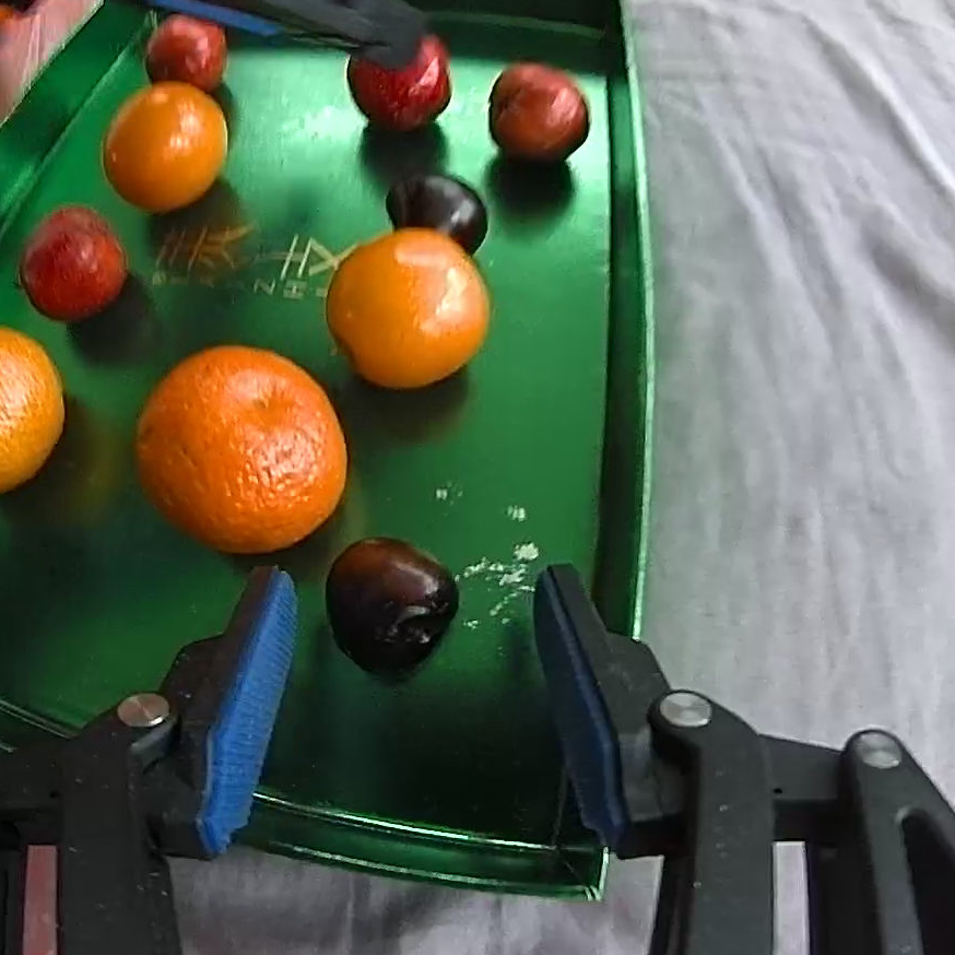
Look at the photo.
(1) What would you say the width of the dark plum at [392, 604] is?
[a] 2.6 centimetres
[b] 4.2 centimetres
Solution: a
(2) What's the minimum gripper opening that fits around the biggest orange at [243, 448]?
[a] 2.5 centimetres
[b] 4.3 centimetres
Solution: b
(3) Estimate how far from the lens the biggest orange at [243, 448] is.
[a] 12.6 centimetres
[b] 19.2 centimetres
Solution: a
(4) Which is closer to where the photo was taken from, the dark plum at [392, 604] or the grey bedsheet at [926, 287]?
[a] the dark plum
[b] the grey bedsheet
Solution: a
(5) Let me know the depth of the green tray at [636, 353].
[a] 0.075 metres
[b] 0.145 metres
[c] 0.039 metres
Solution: b
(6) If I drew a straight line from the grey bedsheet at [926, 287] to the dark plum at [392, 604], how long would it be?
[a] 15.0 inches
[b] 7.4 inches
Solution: b
